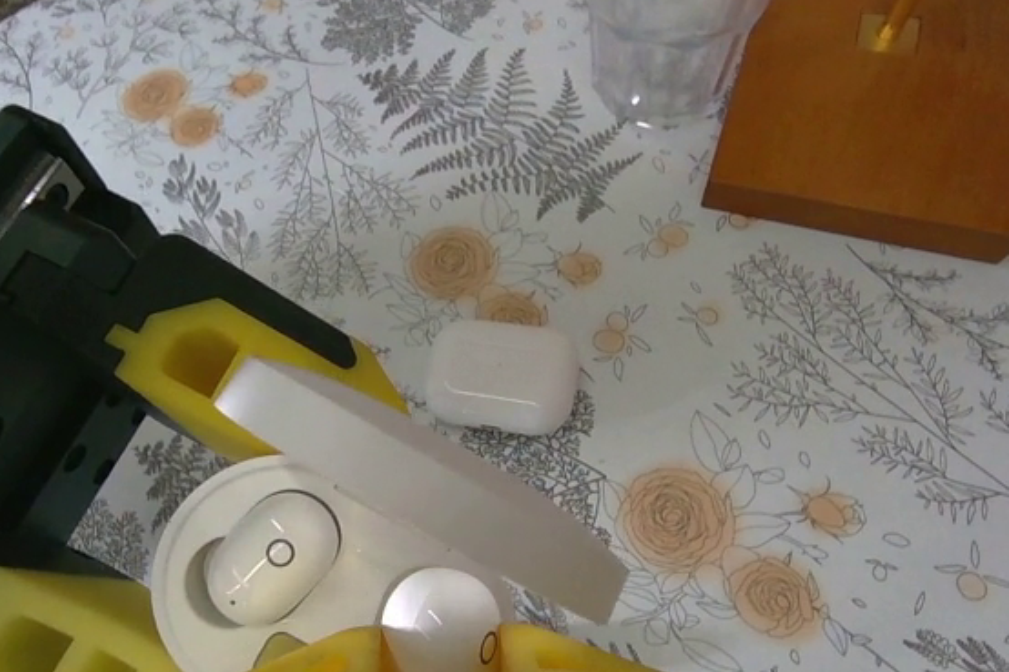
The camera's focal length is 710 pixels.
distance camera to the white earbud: 9 cm
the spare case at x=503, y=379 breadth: 6 cm
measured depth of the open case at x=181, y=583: 11 cm
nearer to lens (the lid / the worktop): the lid
